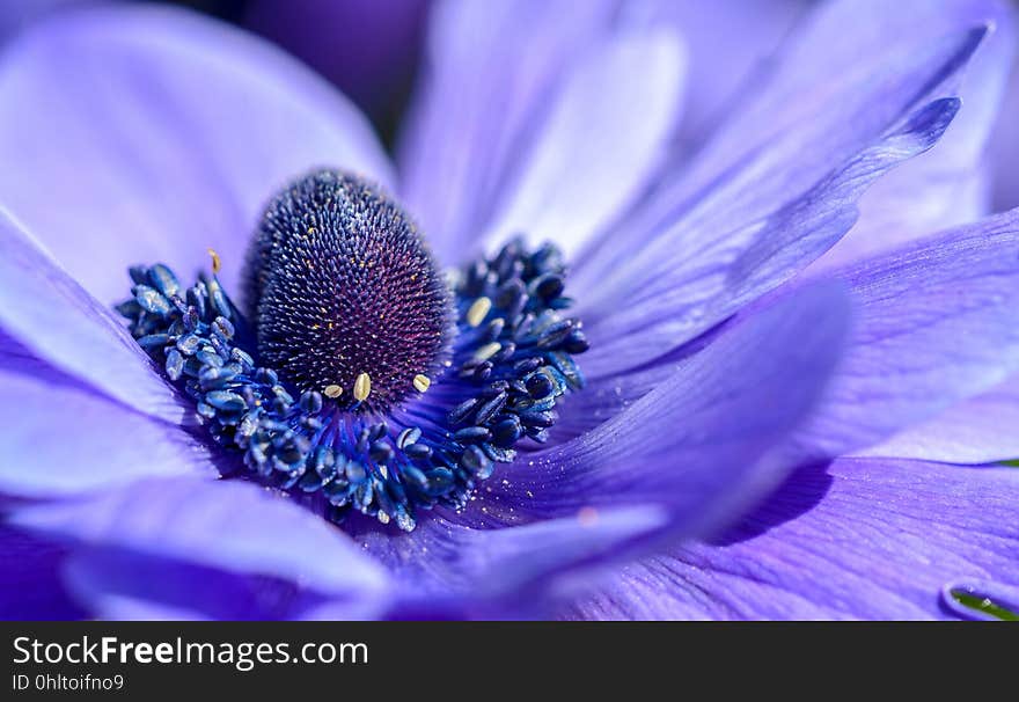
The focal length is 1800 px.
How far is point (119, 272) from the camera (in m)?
0.113
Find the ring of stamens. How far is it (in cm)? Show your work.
Pixel: (400, 438)
Edge pixels: (170, 379), (580, 386)
Apparent size = √((580 − 170)² + (386 − 379)²) = 410 px
True size ≈ 2.1 cm
Distance from the camera = focal length × true size / apparent size = 1800 × 2.1 / 410 = 9.2 cm
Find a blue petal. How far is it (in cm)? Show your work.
Pixel: (691, 425)
Edge pixels: (466, 516), (844, 338)
Apparent size = √((844 − 466)² + (516 − 338)²) = 418 px
True size ≈ 1.8 cm
Distance from the camera = focal length × true size / apparent size = 1800 × 1.8 / 418 = 7.8 cm
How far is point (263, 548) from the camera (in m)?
0.070
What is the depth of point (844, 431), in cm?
7.7
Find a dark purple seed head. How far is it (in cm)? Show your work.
Pixel: (345, 293)
Edge pixels: (299, 180), (394, 404)
Apparent size = √((394 − 299)² + (404 − 180)²) = 243 px
True size ≈ 1.3 cm
Distance from the camera = focal length × true size / apparent size = 1800 × 1.3 / 243 = 9.6 cm
